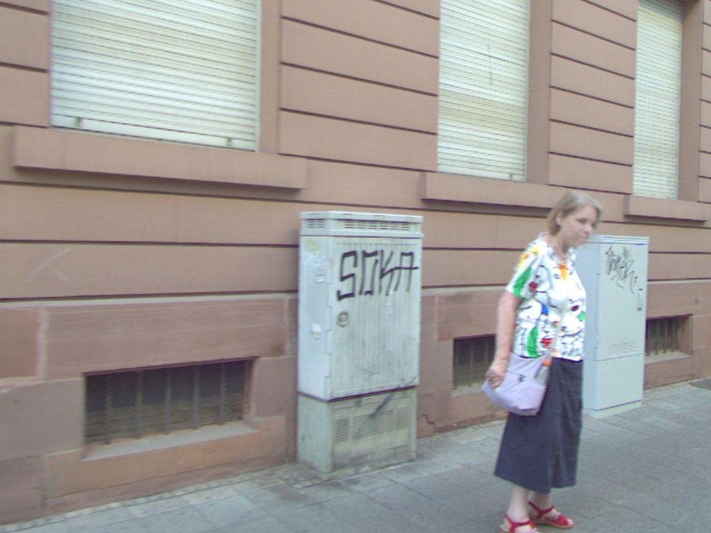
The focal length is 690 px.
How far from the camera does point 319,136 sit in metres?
4.36

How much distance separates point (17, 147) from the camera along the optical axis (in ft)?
10.6

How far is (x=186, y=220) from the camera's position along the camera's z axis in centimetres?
385

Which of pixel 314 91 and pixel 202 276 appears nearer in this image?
pixel 202 276

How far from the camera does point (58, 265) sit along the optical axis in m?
3.39

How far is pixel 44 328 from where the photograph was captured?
3325 mm

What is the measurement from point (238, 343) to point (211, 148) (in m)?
1.08

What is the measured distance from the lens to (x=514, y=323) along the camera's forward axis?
350 centimetres

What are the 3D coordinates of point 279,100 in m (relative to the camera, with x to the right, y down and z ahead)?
(-0.47, -0.98, 4.21)

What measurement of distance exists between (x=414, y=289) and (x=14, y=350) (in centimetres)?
233

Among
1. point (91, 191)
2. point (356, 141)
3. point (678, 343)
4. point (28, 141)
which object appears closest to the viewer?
point (28, 141)

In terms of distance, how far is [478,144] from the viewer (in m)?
5.64

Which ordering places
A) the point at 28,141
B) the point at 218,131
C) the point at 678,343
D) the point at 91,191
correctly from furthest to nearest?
the point at 678,343 → the point at 218,131 → the point at 91,191 → the point at 28,141

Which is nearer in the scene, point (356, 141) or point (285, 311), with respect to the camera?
point (285, 311)

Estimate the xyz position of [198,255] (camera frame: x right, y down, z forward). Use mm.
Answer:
(-893, -63, 3885)

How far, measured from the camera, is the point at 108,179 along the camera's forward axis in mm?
3548

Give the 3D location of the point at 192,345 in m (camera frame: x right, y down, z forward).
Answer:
(-0.91, 0.42, 3.81)

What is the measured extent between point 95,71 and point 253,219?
116 cm

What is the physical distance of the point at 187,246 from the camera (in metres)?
3.83

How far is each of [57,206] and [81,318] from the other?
55 centimetres

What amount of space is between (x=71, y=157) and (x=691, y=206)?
6.29 m

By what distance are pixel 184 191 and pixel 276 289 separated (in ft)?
2.69
